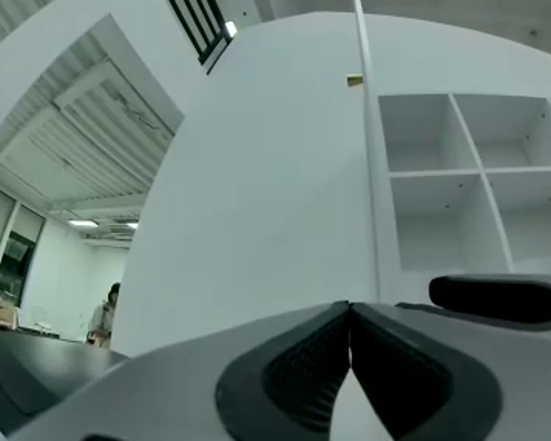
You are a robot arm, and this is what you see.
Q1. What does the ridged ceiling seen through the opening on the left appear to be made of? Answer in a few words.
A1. Corrugated metal sheeting

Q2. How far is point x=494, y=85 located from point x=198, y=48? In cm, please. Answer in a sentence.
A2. The distance from point x=494, y=85 to point x=198, y=48 is 224.9 cm.

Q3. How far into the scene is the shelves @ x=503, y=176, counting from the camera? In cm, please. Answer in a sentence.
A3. The depth at the shelves @ x=503, y=176 is 39.5 cm.

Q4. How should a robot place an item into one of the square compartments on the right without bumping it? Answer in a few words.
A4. Centre it, then insert slowly

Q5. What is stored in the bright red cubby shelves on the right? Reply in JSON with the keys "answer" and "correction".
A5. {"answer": "nothing visible", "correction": "The cubby shelves are white, not red."}

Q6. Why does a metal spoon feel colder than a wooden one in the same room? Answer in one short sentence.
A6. Metal conducts heat away from your hand faster than wood does.

